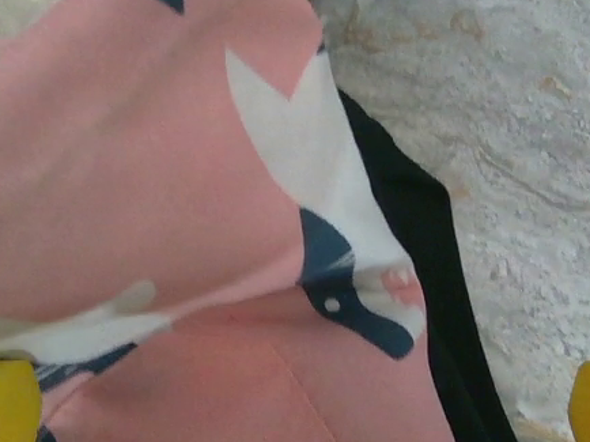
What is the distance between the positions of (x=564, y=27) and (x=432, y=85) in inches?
2.58

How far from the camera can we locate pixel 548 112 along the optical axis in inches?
7.93

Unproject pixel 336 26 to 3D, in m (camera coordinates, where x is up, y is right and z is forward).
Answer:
(0.078, 0.017, 0.210)

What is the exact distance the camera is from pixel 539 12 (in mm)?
217

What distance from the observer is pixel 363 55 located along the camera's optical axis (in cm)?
20.6

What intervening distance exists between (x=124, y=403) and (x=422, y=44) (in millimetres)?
168

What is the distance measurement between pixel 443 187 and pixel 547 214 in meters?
0.04

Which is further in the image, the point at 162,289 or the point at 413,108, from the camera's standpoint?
the point at 413,108

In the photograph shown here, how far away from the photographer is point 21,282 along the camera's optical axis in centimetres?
8.4

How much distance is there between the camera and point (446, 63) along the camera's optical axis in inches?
8.14

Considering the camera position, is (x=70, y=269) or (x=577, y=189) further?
(x=577, y=189)

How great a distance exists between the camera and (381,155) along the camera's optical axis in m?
0.18

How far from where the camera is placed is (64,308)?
0.292 feet

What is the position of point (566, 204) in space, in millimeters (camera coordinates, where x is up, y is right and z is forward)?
(6, 97, 189)

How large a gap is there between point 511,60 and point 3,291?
197mm

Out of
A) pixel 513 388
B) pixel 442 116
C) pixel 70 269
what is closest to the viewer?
pixel 70 269

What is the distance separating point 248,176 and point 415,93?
0.12m

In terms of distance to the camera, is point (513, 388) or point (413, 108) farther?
point (413, 108)

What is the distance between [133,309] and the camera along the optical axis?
9.6 cm

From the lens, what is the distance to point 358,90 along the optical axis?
20.1 cm

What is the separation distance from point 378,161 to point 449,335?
62mm

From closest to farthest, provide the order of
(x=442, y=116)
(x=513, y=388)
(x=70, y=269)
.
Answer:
(x=70, y=269) < (x=513, y=388) < (x=442, y=116)

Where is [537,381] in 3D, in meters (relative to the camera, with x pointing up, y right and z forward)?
(-0.050, 0.077, 0.170)
